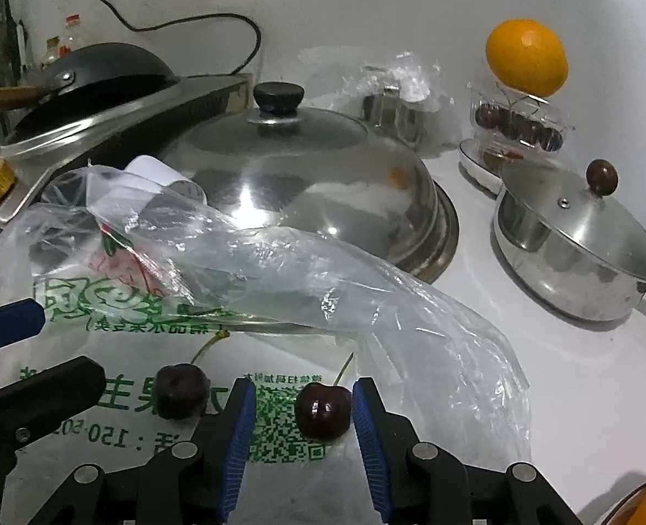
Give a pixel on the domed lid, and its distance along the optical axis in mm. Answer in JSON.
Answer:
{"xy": [309, 187], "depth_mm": 227}

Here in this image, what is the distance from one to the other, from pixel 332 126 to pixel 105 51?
0.39 meters

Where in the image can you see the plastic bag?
(363,324)

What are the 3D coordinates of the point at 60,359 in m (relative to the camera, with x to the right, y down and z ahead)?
(-0.160, 0.055, 0.154)

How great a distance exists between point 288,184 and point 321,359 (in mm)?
120

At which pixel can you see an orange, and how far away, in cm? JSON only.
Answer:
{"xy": [526, 64], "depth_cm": 24.8}

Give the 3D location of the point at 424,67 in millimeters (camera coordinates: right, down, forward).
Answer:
(120, -230, 337)

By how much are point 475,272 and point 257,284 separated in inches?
6.84

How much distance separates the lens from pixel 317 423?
131mm

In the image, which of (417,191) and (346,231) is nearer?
(346,231)

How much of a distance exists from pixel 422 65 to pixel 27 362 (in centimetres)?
46.4

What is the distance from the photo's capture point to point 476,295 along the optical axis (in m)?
0.22

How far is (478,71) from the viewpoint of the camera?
39.5 centimetres

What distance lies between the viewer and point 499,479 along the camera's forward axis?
0.06 meters

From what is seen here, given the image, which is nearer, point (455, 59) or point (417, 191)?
point (417, 191)

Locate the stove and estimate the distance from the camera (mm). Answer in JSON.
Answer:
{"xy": [101, 127], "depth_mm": 258}

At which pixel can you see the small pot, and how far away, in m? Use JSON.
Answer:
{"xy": [577, 247], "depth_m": 0.170}

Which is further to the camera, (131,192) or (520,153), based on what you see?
(520,153)

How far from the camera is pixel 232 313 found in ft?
0.60

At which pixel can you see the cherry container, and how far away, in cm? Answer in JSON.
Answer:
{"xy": [517, 121], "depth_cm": 30.2}

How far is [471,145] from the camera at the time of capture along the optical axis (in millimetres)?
369

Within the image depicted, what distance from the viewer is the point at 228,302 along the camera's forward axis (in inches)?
6.37

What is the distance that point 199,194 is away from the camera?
0.556ft
